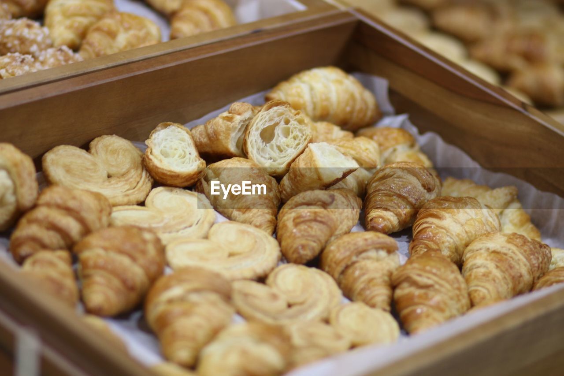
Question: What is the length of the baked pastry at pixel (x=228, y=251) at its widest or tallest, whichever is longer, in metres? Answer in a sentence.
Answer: A ruler laid along the baked pastry at pixel (x=228, y=251) would read about 0.08 metres.

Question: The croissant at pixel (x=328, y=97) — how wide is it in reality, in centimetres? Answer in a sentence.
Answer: Side to side, the width of the croissant at pixel (x=328, y=97) is about 5 centimetres.

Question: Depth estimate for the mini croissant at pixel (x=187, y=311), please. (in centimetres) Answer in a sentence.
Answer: Looking through the camera, the mini croissant at pixel (x=187, y=311) is about 55 centimetres away.

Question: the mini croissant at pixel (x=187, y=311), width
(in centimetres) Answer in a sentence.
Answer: From the image, the width of the mini croissant at pixel (x=187, y=311) is estimated at 5 centimetres.

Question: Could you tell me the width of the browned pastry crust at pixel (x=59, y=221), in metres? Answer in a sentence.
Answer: To fit around the browned pastry crust at pixel (x=59, y=221), the fingers should spread 0.04 metres.

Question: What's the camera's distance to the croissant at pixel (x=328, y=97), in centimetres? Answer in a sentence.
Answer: The camera is separated from the croissant at pixel (x=328, y=97) by 82 centimetres.

